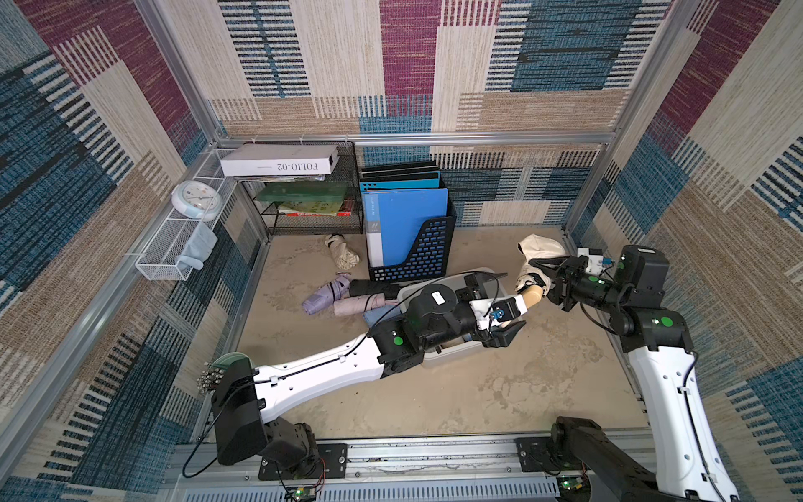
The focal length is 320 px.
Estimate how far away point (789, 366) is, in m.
0.553
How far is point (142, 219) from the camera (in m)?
0.693
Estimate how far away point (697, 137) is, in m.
0.712
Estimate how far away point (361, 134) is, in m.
0.960
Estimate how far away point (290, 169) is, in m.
0.805
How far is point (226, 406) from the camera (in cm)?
45.4
